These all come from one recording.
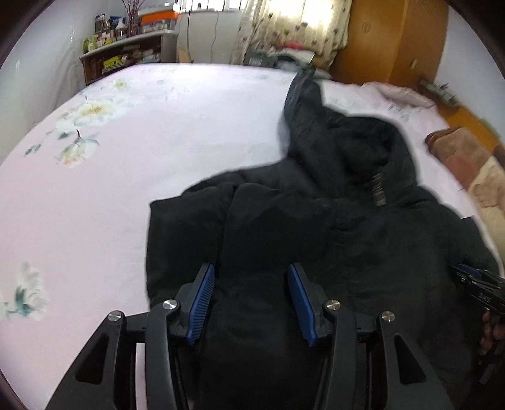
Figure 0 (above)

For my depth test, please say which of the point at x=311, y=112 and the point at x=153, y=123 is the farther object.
That would be the point at x=153, y=123.
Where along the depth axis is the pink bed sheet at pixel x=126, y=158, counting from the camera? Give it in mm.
Looks like 204 mm.
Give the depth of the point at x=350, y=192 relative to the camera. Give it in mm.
About 193 mm.
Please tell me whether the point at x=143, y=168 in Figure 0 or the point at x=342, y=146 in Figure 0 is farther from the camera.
It's the point at x=342, y=146 in Figure 0.
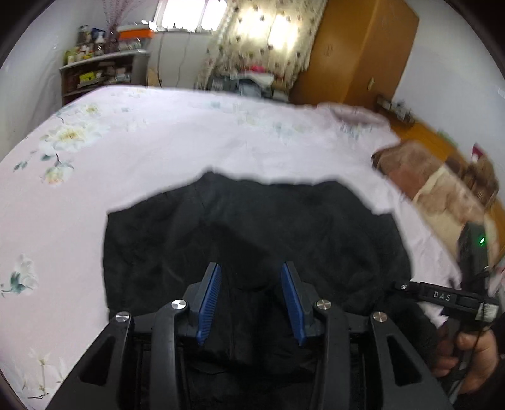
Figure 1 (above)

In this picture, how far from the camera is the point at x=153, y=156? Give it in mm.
Estimated at 347 mm.
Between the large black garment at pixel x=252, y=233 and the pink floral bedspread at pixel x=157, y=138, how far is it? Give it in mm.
Somewhere around 357 mm.
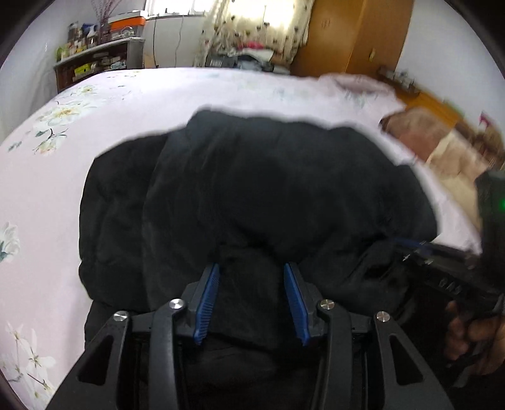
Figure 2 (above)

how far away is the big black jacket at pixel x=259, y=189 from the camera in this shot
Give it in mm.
Close to 144 mm.
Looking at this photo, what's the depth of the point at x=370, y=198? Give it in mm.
151 mm.
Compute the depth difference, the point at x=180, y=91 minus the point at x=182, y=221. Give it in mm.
The point at x=180, y=91 is farther by 275 mm.
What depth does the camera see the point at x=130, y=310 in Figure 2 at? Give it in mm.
About 106 mm from the camera.
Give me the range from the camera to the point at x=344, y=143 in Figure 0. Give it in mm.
Looks like 240 mm.
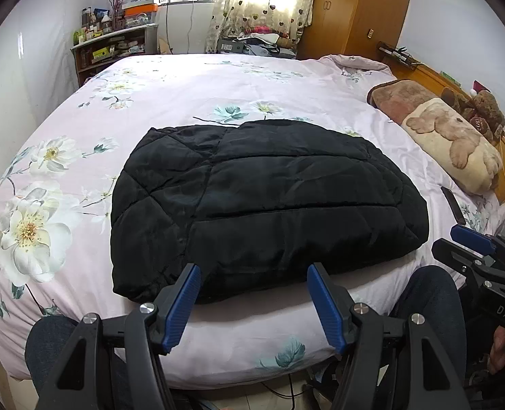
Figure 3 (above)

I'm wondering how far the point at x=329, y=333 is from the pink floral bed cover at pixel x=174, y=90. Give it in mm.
Looks like 707 mm.
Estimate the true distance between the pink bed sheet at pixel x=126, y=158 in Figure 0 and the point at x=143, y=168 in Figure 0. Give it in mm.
Approximately 38 mm.
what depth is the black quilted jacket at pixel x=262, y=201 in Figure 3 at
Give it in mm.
Maybe 208 mm.
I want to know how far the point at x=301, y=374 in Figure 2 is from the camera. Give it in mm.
It's about 93 mm away.
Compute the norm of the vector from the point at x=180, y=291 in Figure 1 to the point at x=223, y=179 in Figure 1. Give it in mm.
Approximately 150 mm.
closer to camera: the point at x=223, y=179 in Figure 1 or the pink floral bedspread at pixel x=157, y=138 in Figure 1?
That would be the point at x=223, y=179 in Figure 1.
